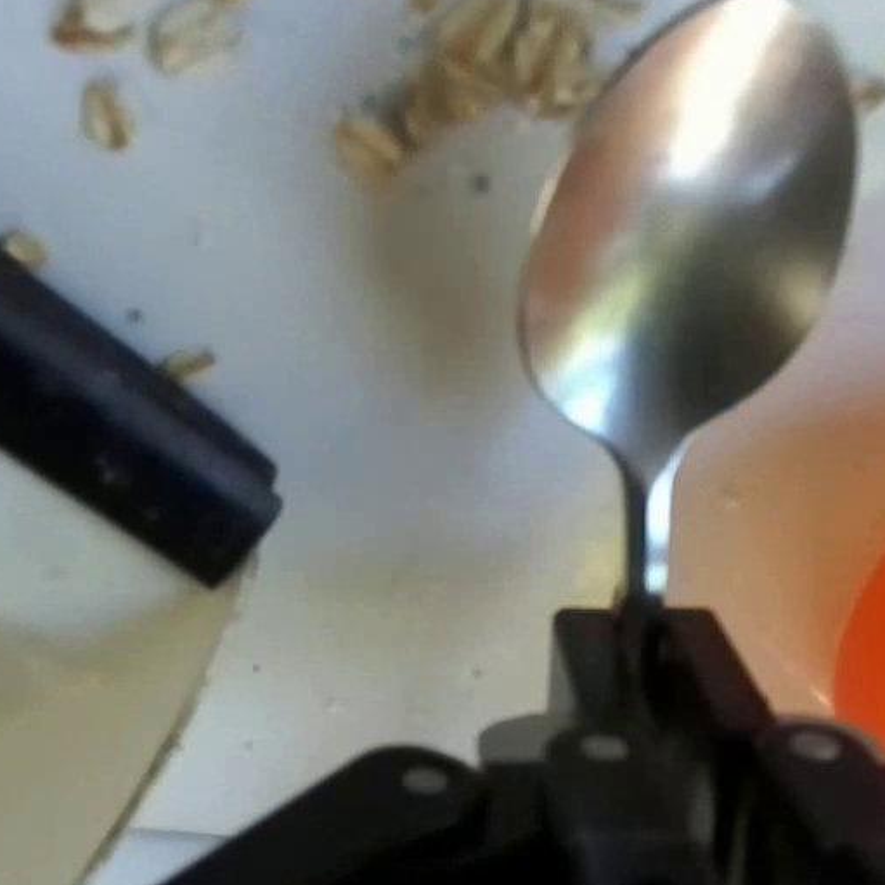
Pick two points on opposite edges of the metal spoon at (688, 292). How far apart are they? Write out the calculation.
True size: about 3.4 cm
Endpoints: (540, 210), (795, 351)
Size in pixels = sqrt((795 - 540)^2 + (351 - 210)^2) = 291 px
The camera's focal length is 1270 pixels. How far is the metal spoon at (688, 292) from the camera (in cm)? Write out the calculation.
Distance = focal length * true size / size in pixels = 1270 * 3.4 / 291 = 14.8 cm
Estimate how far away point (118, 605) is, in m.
0.164
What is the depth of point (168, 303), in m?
0.148
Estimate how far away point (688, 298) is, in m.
0.142
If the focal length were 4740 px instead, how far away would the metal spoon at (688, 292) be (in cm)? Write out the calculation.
Distance = focal length * true size / size in pixels = 4740 * 3.4 / 291 = 55.4 cm
